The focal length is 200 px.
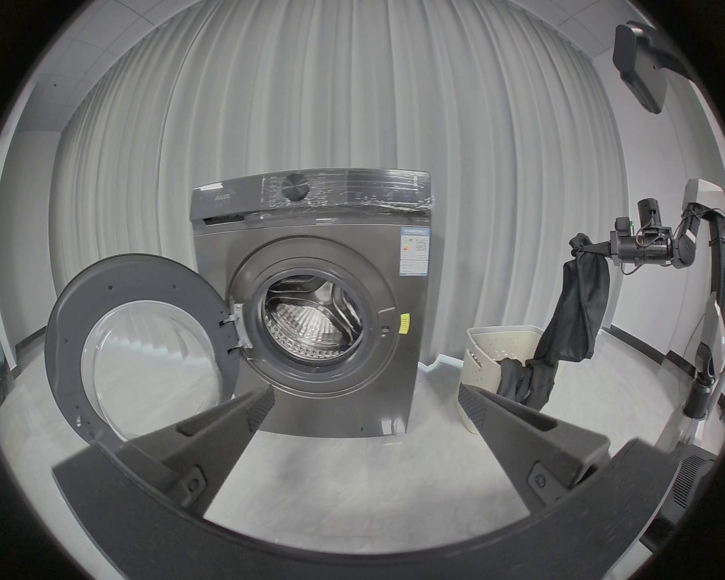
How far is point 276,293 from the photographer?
787 mm

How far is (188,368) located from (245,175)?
33.72 inches

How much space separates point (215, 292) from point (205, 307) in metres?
0.046

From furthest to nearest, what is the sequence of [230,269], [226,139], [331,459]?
1. [226,139]
2. [331,459]
3. [230,269]

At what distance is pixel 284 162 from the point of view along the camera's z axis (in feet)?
2.671

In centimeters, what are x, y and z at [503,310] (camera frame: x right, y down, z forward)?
(78.9, 11.3, 94.4)

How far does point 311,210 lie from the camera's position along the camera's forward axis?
1.337 ft

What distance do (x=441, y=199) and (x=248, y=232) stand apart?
0.788 meters

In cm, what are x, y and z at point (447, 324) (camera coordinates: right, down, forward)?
(48.7, 19.3, 104.7)

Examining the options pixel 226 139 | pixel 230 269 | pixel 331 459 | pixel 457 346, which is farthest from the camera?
pixel 457 346

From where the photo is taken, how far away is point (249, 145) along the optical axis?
723 mm

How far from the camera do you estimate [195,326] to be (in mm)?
354

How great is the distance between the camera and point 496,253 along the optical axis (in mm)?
888

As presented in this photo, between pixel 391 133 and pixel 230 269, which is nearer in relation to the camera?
pixel 230 269

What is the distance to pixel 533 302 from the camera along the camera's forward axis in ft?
3.084

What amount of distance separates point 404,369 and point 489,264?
28.30 inches

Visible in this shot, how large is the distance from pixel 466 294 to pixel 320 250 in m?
0.839

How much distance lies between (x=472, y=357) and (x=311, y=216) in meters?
0.697

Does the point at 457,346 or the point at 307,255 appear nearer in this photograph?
the point at 307,255

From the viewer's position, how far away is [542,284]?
0.933 metres

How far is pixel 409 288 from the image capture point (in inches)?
18.61

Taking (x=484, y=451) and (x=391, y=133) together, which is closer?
(x=484, y=451)

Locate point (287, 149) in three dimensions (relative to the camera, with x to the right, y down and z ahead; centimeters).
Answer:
(-35.6, -67.9, 79.4)
